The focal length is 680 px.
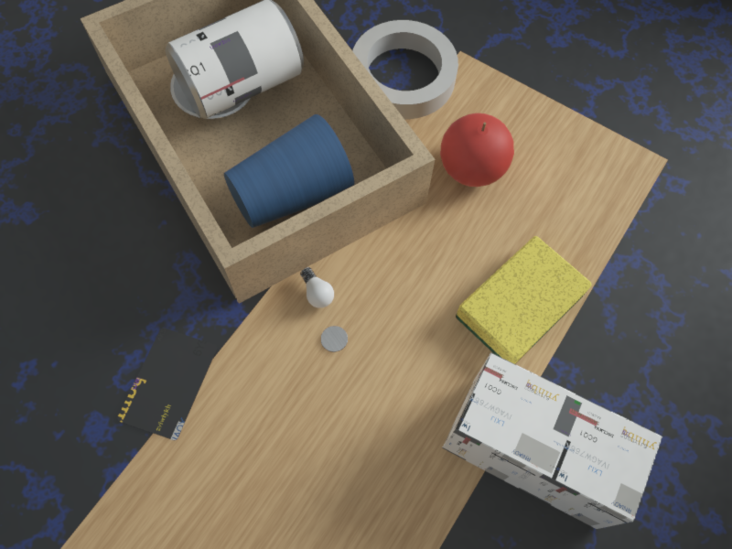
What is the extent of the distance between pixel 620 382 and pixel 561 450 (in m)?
0.133

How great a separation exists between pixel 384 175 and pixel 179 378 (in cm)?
24.4

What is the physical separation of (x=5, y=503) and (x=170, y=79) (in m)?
0.424

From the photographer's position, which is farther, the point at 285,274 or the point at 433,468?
the point at 285,274

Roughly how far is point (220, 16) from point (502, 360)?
46.5 cm

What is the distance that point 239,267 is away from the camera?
0.551 meters

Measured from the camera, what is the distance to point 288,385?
57.8 centimetres

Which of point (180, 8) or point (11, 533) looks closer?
point (11, 533)

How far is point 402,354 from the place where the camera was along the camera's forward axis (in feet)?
1.940

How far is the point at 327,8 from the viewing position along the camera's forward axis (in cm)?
75.1

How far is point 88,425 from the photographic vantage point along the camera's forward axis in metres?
0.562

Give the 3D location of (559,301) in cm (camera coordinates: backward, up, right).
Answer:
(-58.6, -2.3, 16.6)

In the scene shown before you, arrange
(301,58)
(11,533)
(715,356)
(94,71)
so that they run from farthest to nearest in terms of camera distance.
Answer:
(94,71) > (301,58) > (715,356) > (11,533)

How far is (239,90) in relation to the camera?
628 millimetres

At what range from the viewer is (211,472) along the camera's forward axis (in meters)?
0.548

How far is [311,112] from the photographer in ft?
2.264

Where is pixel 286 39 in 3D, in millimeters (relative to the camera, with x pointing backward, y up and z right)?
(-623, 214, -72)
